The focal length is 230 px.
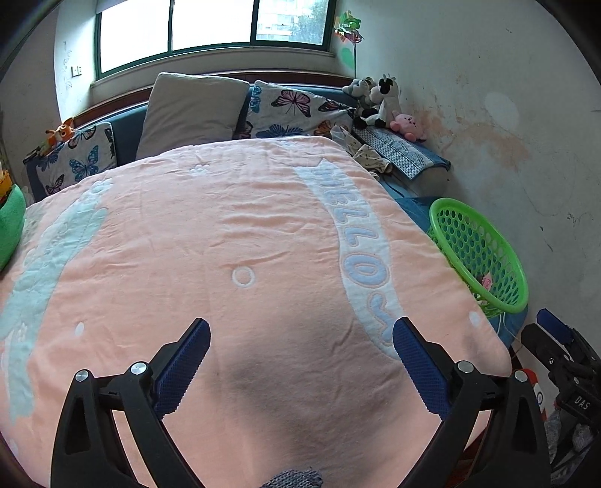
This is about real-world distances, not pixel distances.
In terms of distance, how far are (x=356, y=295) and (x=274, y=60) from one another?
1950 millimetres

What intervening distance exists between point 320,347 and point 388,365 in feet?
0.231

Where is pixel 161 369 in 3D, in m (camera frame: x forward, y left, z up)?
(0.067, 0.051, -0.042)

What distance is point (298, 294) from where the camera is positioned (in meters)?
0.241

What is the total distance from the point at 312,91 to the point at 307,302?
4.304 feet

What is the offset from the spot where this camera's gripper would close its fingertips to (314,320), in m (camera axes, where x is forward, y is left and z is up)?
(0.092, -0.015, -0.030)

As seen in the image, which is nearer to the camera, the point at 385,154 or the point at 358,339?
the point at 358,339

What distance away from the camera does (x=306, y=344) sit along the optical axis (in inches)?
8.08

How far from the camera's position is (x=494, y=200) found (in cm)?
73.8

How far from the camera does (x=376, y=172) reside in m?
1.069

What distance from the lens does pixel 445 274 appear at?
273 mm

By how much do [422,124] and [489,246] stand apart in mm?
964

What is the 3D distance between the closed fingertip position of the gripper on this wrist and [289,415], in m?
0.102

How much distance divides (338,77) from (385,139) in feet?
2.408

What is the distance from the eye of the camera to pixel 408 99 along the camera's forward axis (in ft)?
3.352

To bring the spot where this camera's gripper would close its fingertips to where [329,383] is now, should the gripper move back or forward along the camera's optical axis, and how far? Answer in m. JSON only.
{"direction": "forward", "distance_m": 0.050}

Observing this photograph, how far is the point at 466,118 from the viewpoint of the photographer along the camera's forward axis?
73.6 cm

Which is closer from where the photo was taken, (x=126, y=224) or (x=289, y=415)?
(x=289, y=415)

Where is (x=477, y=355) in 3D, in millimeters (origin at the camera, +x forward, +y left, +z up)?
(197, -215, -121)

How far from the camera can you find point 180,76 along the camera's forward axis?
0.767m

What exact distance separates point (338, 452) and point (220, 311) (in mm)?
174

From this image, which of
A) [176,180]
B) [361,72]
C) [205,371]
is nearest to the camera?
[205,371]

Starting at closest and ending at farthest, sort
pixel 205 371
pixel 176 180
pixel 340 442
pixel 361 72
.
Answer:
1. pixel 340 442
2. pixel 205 371
3. pixel 176 180
4. pixel 361 72

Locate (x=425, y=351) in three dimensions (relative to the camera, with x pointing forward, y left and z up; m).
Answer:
(0.079, -0.052, -0.039)

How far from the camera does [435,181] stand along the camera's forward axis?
943 mm

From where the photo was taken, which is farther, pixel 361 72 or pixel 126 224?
pixel 361 72

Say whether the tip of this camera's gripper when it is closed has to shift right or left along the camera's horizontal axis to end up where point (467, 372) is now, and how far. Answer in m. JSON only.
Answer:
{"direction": "right", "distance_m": 0.062}
